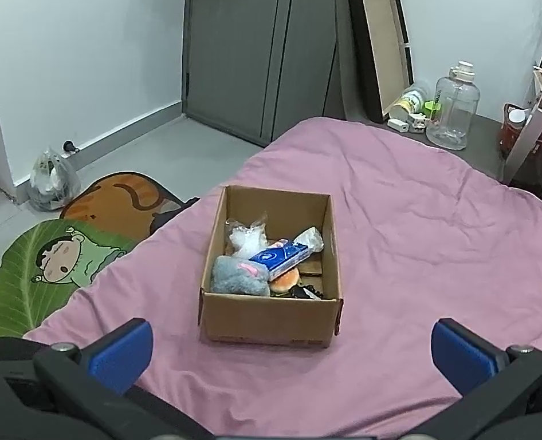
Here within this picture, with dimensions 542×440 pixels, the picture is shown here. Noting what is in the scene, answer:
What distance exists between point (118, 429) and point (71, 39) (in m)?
1.512

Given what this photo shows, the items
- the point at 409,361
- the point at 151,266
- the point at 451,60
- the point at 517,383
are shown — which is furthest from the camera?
the point at 451,60

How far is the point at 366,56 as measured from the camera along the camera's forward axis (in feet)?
3.337

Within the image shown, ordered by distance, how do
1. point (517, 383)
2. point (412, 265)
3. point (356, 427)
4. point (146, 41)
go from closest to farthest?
point (517, 383) < point (356, 427) < point (412, 265) < point (146, 41)

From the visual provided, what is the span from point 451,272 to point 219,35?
142.0 centimetres

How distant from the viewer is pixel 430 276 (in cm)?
60.2

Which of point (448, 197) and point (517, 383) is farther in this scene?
point (448, 197)

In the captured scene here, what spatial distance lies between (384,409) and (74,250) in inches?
41.58

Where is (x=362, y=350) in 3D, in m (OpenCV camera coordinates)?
(0.110, 0.160, 0.496)

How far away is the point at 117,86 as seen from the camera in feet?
5.067

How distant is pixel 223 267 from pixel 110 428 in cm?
42.1

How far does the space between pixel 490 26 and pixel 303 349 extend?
1.140 metres

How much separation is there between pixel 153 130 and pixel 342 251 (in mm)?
1403

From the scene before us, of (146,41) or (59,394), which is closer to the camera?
(59,394)

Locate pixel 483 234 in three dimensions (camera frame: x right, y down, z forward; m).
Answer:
(0.378, 0.025, 0.694)

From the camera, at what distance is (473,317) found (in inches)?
20.94

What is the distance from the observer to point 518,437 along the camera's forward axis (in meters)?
0.055

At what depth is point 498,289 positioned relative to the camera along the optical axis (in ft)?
1.906

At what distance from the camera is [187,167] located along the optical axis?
161.4 centimetres

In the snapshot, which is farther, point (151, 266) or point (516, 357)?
point (151, 266)

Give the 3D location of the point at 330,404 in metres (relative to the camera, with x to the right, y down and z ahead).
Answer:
(0.064, 0.204, 0.436)

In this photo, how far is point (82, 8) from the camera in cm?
122.8

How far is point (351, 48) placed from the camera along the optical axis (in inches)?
39.77
